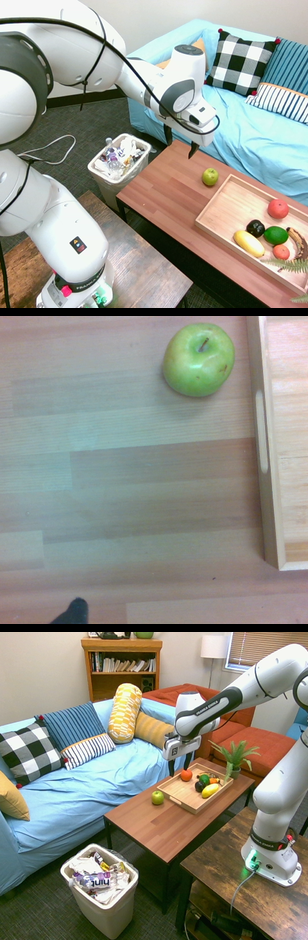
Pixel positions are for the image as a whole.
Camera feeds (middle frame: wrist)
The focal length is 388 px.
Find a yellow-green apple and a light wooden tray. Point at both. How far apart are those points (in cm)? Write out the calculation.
Yellow-green apple: pixel (199, 359), depth ≈ 37.5 cm
Light wooden tray: pixel (273, 451), depth ≈ 38.8 cm
Offset across the image ≈ 11.6 cm
Depth offset = 38.8 − 37.5 = 1.3 cm
Straight-line distance = √(offset across the image² + depth offset²) = √(11.6² + 1.3²) = 11.7 cm
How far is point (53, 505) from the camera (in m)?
0.429
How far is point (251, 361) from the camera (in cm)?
42.1
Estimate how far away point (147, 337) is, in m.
0.433
